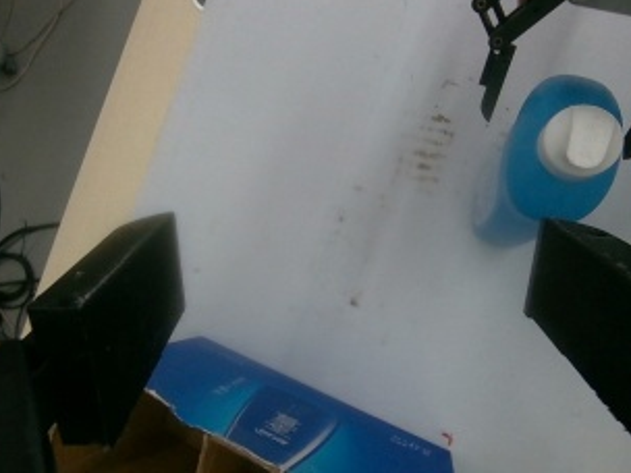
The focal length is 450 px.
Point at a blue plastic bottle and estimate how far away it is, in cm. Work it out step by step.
Pixel: (553, 179)
Opposite edges: (507, 142), (603, 196)
Span in the image = √((603 - 507)² + (196 - 142)²) = 110 px
True span ≈ 5.3 cm
Depth = focal length · true span / span in the image = 450 · 5.3 / 110 = 21.7 cm
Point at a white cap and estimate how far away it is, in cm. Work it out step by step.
Pixel: (582, 137)
Opposite edges: (565, 111), (595, 172)
Span in the image = √((595 - 565)² + (172 - 111)²) = 68 px
True span ≈ 3.1 cm
Depth = focal length · true span / span in the image = 450 · 3.1 / 68 = 20.5 cm
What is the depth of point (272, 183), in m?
0.432
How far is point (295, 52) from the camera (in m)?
0.439
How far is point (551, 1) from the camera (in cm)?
22.5
